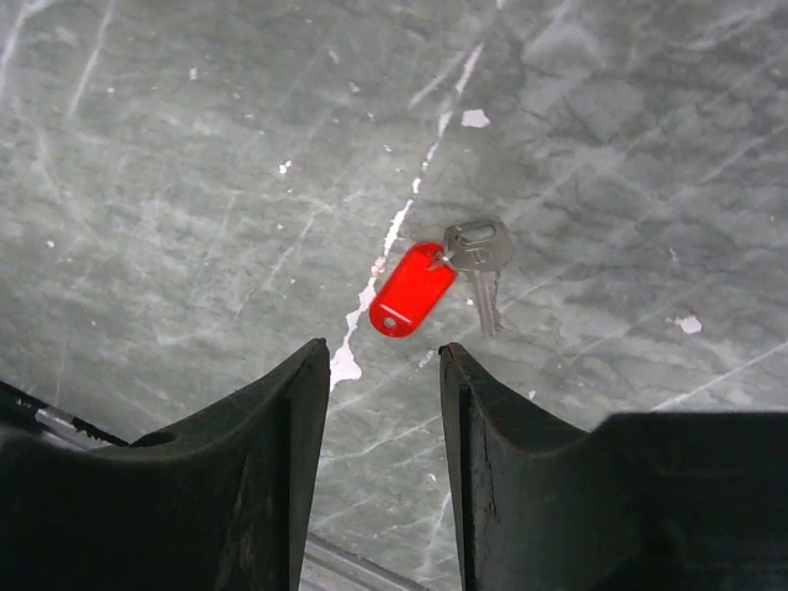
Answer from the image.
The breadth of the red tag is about 0.8 in.
